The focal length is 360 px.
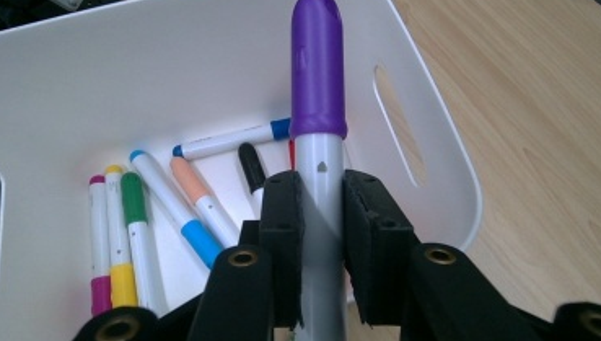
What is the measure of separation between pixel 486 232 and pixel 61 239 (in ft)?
1.083

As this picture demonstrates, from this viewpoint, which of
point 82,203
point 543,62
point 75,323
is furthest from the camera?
point 543,62

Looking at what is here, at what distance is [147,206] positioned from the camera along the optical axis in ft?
0.965

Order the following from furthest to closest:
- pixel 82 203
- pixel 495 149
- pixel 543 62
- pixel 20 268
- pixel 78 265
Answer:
pixel 543 62, pixel 495 149, pixel 82 203, pixel 78 265, pixel 20 268

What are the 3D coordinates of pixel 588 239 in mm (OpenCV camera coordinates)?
(229, 54, 286)

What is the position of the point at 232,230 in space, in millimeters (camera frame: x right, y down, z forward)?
(-54, 47, 276)

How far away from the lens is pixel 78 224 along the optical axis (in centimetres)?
27.8

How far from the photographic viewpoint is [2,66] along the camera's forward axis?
7.91 inches

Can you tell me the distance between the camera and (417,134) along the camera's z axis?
0.193 metres

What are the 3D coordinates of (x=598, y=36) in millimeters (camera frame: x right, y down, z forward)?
(300, -135, 367)

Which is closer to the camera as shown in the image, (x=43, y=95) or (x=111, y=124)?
(x=43, y=95)

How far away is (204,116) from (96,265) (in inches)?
5.67

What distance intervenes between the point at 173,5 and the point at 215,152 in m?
0.133

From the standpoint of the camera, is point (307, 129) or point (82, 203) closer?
point (307, 129)

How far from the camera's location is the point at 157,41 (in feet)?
0.736

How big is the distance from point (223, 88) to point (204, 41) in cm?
4.9

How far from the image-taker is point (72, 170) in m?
0.282

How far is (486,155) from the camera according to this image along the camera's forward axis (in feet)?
1.039

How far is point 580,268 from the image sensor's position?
278 mm

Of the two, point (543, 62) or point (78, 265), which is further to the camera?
point (543, 62)

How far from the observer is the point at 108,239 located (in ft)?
0.895

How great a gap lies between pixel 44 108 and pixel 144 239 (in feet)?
0.377

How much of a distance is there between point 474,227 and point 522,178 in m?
0.206
